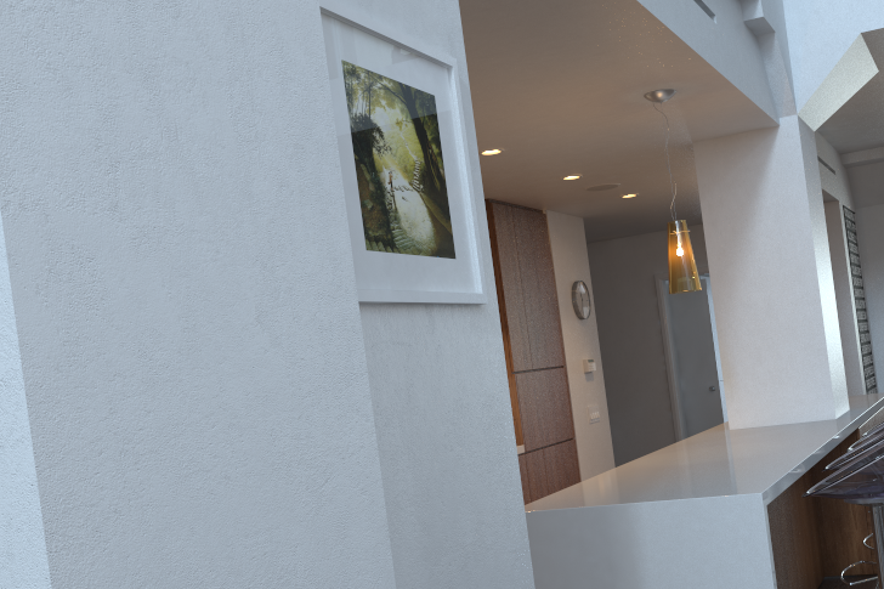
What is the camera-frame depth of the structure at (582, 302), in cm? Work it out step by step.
Opposite edges: (580, 280), (581, 320)
Real span across the view ≈ 31.0 cm
Apparent span = sqrt((581 - 580)^2 + (320 - 280)^2) = 40 px
Focal length ≈ 1080 px
Distance = focal length * real span / apparent span = 1080 * 31.0 / 40 = 837.0 cm
